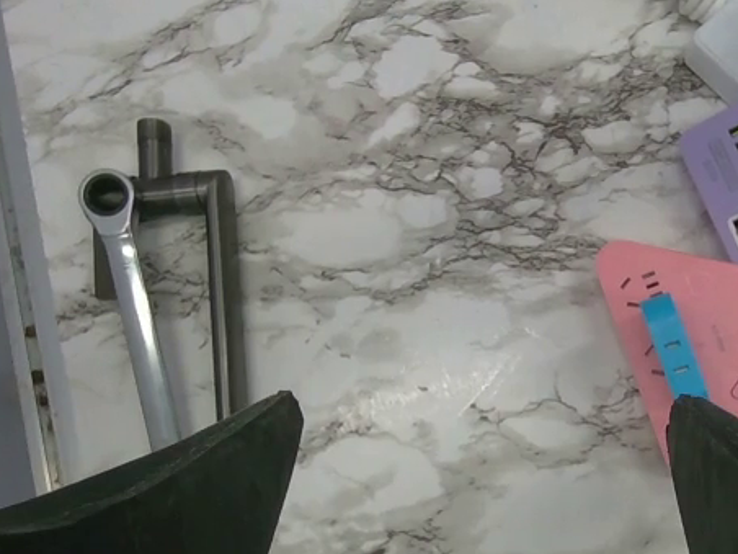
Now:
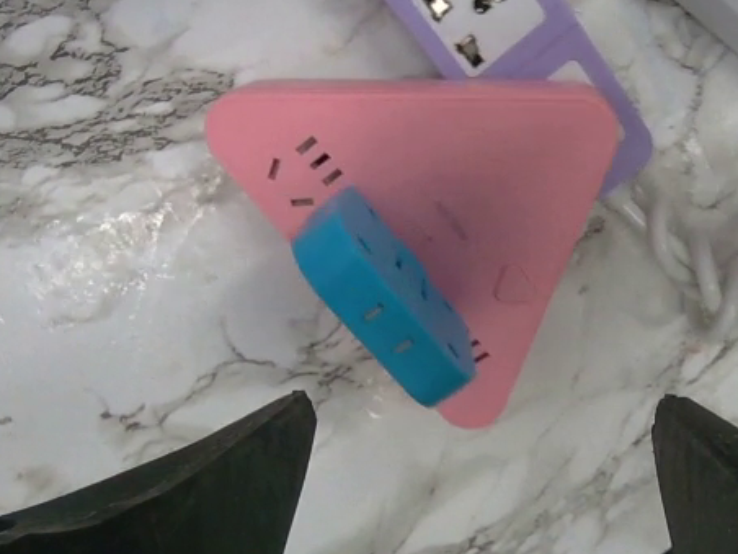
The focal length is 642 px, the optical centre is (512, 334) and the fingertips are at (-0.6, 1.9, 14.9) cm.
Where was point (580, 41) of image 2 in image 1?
out of view
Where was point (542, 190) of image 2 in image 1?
out of view
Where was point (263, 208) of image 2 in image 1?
[611, 304]
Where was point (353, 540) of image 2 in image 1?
out of view
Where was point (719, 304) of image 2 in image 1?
out of view
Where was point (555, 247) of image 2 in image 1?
out of view
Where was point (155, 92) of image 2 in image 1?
[570, 242]
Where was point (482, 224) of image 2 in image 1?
[736, 345]
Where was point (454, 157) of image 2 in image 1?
[731, 302]
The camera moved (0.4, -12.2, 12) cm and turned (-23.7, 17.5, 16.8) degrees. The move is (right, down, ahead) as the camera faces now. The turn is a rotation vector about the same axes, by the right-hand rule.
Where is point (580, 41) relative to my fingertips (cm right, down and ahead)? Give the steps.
In image 1: out of view, so can't triangulate
Depth: about 22.0 cm
Right of the camera = (x - centre x) * depth / focal length = (580 - 512) * 22.0 / 642 = 2.3 cm
Down from the camera = (y - centre y) * depth / focal length = (41 - 334) * 22.0 / 642 = -10.0 cm
From the fingertips = (right, down, depth) - fingertips = (2.3, -10.0, 22.0) - (-0.6, 1.9, 14.9) = (2.9, -11.9, 7.1) cm
Would the fingertips close on that exact spot? no
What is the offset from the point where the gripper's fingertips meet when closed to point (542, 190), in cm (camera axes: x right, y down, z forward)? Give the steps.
In image 1: out of view, so can't triangulate
Depth: about 21.3 cm
Right of the camera = (x - centre x) * depth / focal length = (542 - 512) * 21.3 / 642 = 1.0 cm
Down from the camera = (y - centre y) * depth / focal length = (190 - 334) * 21.3 / 642 = -4.8 cm
From the fingertips = (right, down, depth) - fingertips = (1.0, -4.8, 21.3) - (-0.6, 1.9, 14.9) = (1.6, -6.7, 6.4) cm
Would the fingertips close on that exact spot? no
